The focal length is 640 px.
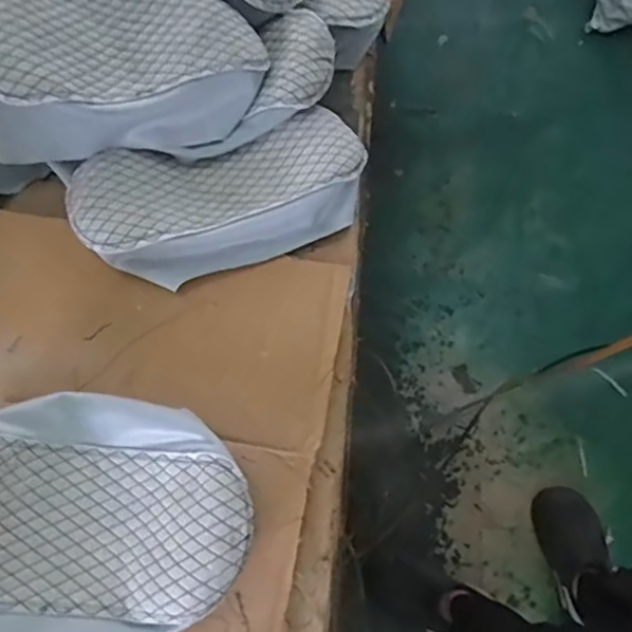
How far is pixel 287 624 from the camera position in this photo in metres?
0.59

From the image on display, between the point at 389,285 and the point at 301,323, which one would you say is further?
the point at 389,285

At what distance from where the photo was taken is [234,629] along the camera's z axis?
1.919 ft

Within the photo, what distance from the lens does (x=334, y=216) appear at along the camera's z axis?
2.306 feet

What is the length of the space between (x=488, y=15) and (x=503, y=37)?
7.4 cm

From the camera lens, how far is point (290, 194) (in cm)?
68.9

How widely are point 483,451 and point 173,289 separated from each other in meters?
0.91

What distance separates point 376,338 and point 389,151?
1.633 ft

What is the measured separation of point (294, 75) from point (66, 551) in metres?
0.55

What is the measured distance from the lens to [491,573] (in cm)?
127.8

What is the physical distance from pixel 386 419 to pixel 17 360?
0.86 m

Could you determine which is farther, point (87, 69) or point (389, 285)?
point (389, 285)

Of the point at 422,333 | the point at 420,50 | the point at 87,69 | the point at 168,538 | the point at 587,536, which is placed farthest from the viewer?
the point at 420,50

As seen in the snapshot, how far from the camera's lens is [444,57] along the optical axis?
171.4cm

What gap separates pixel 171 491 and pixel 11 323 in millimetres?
260

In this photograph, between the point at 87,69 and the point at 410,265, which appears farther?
the point at 410,265

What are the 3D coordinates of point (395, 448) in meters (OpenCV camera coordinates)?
(0.170, 0.282, 1.357)

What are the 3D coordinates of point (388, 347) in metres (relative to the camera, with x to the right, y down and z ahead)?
(0.164, 0.070, 1.441)

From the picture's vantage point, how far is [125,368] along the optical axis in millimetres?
652

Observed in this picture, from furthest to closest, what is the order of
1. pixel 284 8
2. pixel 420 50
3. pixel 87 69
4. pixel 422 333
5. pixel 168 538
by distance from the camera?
pixel 420 50 > pixel 422 333 > pixel 284 8 > pixel 87 69 > pixel 168 538

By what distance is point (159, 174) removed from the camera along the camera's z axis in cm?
70.3

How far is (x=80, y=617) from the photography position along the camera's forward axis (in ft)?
1.86

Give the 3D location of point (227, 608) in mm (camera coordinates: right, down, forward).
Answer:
(-82, 270, 590)
